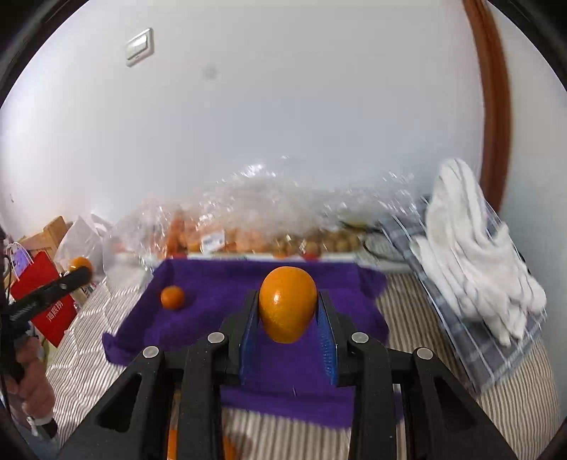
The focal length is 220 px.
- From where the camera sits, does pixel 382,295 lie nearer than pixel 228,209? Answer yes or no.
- yes
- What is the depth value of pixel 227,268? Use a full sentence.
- The z-distance from the camera to pixel 227,268 is 347 mm.
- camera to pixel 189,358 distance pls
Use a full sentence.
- From the lens, pixel 189,358 is about 63 mm away.
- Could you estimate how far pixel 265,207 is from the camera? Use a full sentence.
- As far as I can tell, pixel 265,207 is 399 mm from the camera.
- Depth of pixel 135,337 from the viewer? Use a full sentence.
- Pixel 135,337 sits 246 mm from the camera.
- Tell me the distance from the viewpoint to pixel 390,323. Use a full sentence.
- The camera's distance to pixel 390,323 comes out to 253 mm.
